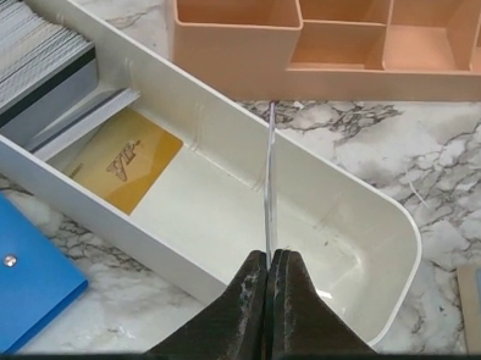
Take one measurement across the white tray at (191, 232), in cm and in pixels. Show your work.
Actual size ≈ 11.5 cm
Opposite edges: (33, 193), (132, 40)
Apparent size = √((132 - 33)² + (193 - 40)²) = 182 px
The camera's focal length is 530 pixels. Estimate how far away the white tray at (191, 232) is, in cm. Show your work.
Depth = focal length × actual size / apparent size = 530 × 11.5 / 182 = 33.5 cm
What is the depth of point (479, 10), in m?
0.422
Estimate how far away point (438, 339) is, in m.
0.385
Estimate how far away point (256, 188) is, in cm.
39.3
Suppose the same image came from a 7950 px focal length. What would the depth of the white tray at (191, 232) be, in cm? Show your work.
Depth = focal length × actual size / apparent size = 7950 × 11.5 / 182 = 502.3 cm
